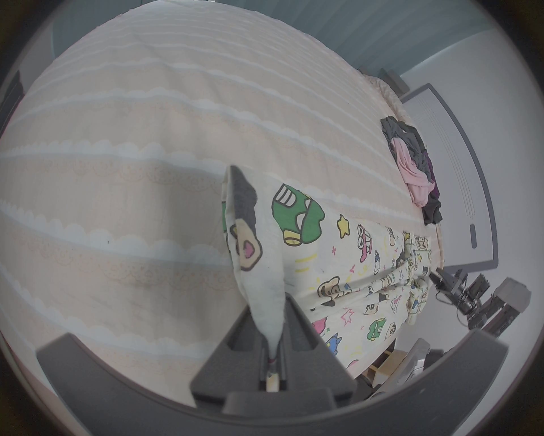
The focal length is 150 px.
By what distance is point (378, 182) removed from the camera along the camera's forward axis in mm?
265

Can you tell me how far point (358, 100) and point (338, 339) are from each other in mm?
621

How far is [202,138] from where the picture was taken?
0.121 metres

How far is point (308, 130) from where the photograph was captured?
0.191m

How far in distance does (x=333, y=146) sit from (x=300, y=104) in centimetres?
8.9

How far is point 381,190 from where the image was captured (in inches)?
10.36

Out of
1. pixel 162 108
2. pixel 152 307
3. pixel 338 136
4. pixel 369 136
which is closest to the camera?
pixel 152 307

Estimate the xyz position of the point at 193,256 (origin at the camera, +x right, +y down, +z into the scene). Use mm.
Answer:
(-59, 29, 101)

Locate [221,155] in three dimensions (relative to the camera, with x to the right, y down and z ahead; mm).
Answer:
(-46, -58, 127)

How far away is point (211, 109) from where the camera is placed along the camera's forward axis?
131 millimetres

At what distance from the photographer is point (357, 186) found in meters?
0.217

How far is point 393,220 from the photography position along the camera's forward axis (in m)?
0.268

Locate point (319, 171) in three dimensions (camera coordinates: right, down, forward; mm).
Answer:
(63, -60, 181)

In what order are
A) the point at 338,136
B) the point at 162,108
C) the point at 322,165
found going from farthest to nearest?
the point at 338,136 > the point at 322,165 > the point at 162,108

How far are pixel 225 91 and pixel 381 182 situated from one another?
1.098ft

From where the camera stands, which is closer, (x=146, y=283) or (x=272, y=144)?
(x=146, y=283)

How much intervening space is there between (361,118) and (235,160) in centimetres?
40.6

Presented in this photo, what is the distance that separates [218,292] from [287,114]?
8.89 inches

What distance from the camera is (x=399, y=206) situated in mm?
306

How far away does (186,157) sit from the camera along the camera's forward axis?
11.2cm

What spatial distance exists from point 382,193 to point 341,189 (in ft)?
0.490

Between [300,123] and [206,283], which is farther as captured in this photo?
[300,123]

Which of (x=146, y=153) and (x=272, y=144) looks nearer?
(x=146, y=153)
